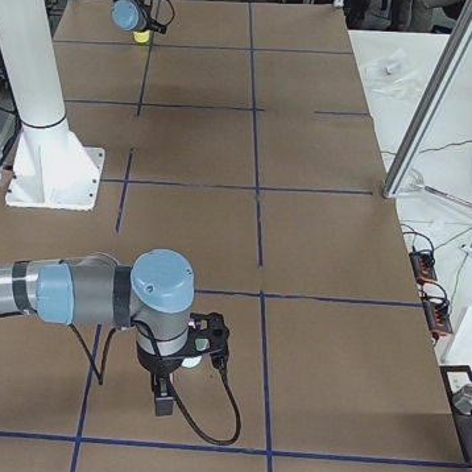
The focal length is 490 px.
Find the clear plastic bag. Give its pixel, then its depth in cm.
(389, 75), 196.0 cm
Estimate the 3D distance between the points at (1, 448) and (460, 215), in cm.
150.5
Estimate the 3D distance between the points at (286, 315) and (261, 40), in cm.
135.2
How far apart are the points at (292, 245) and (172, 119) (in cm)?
66.1
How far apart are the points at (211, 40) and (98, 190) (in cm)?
98.5
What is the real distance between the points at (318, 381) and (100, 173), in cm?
88.3
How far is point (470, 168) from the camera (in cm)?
167.4
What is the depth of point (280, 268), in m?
1.290
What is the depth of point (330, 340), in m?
1.161
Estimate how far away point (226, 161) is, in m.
1.538
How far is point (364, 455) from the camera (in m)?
1.005
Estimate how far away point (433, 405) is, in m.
1.065
